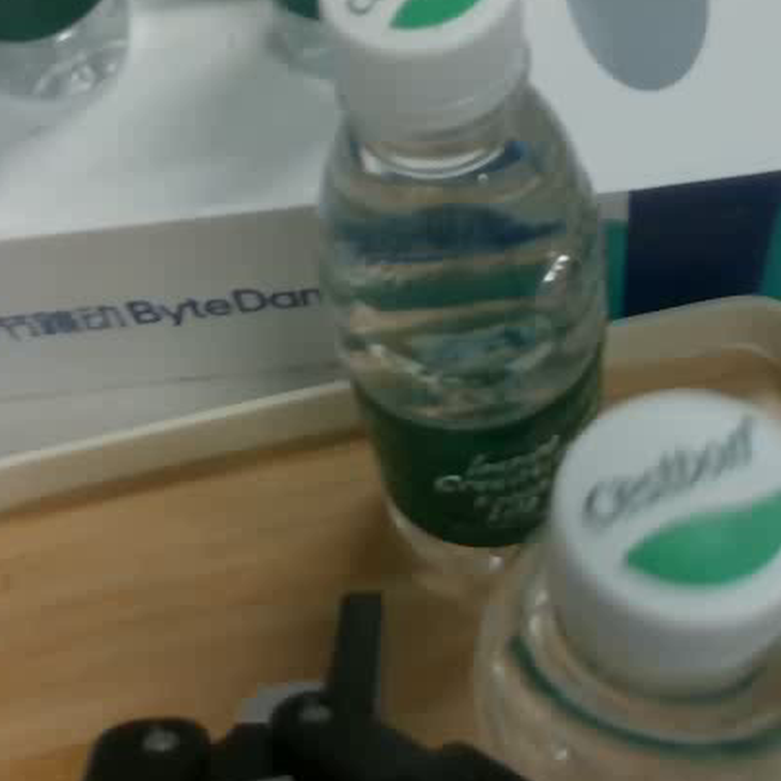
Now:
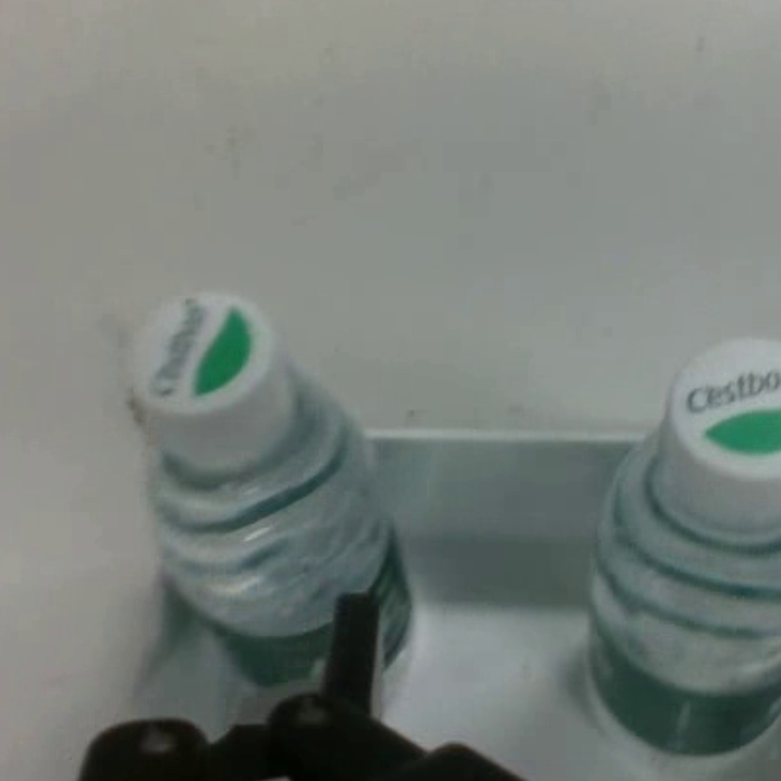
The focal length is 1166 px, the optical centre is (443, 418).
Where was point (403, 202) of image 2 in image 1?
out of view
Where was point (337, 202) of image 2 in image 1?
out of view
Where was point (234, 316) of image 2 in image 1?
out of view
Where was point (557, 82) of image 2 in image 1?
out of view
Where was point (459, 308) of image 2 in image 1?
out of view
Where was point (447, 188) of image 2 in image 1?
out of view
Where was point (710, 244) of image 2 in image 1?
out of view
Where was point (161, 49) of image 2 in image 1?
out of view
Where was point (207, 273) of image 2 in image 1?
out of view
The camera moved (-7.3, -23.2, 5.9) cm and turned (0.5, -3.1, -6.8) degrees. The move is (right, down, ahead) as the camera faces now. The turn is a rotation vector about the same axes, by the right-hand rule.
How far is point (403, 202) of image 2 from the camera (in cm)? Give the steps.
In image 1: out of view, so can't triangulate
Depth by eye ≈ 49.7 cm
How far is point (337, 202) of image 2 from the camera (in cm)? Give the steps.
In image 1: out of view, so can't triangulate
Depth by eye ≈ 50.1 cm
